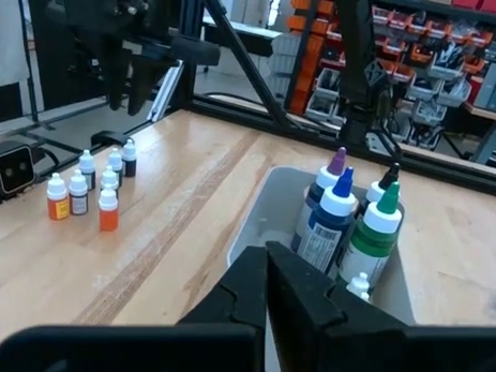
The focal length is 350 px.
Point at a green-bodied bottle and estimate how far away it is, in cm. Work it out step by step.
Pixel: (375, 234)
Edge pixels: (358, 274), (398, 184)
Size in pixels = √((398 - 358)² + (274 - 184)²) = 98 px
Real size ≈ 8.5 cm
Distance = focal length · real size / size in pixels = 350 · 8.5 / 98 = 30.4 cm
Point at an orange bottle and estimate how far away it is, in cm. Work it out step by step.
Pixel: (108, 216)
Edge pixels: (107, 184), (109, 230)
Size in pixels = √((109 - 107)² + (230 - 184)²) = 46 px
Real size ≈ 4.7 cm
Distance = focal length · real size / size in pixels = 350 · 4.7 / 46 = 35.8 cm
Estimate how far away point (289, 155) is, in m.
0.619
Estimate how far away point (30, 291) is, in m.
0.274
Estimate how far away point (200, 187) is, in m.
0.468
